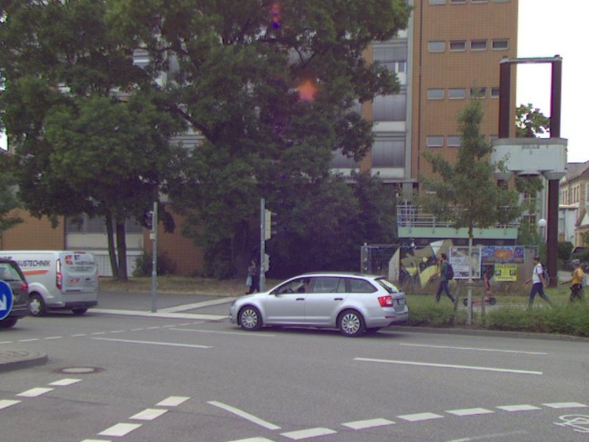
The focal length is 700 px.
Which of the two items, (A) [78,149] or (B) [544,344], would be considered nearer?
(B) [544,344]

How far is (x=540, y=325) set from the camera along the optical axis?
1720cm

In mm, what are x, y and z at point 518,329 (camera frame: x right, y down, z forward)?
(5442, 2555, 16927)

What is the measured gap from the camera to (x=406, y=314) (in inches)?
644

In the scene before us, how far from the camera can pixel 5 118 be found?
30.5 meters

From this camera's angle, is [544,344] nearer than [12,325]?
Yes

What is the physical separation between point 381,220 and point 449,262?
12633mm

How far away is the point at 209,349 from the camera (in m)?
12.6

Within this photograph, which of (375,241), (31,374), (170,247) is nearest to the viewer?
(31,374)

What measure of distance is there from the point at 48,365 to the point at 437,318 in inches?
424

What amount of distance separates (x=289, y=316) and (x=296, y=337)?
1.70 meters

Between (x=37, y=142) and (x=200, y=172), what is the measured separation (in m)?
9.21

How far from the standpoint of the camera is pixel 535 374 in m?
10.3

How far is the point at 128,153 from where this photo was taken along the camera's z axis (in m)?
27.8

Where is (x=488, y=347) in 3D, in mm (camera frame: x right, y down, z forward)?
(3885, 2449, 13902)

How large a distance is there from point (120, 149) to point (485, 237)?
14.9 m

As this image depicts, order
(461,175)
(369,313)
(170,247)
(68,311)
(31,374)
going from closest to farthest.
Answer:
1. (31,374)
2. (369,313)
3. (461,175)
4. (68,311)
5. (170,247)

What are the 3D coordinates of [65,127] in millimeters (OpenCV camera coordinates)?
(-9049, -3524, 27625)

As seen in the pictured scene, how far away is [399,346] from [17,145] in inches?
966

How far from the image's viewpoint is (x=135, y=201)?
96.1 feet

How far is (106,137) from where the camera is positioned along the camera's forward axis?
27363 millimetres

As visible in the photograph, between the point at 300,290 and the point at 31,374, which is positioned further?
the point at 300,290

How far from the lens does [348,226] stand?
3641cm
